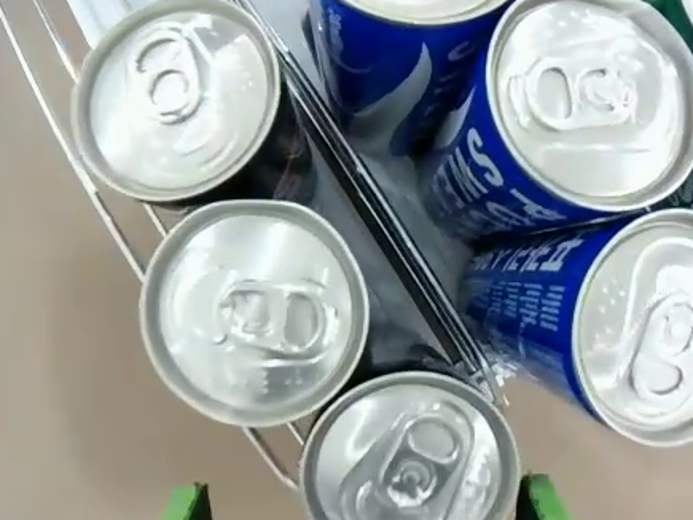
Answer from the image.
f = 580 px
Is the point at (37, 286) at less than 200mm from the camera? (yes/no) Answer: No.
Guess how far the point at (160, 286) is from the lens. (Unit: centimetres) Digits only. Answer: 12.9
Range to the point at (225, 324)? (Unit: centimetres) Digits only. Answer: 12.9
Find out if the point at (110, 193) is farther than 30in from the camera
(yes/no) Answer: No.
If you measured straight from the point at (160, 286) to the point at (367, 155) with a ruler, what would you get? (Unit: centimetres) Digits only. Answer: 13.2
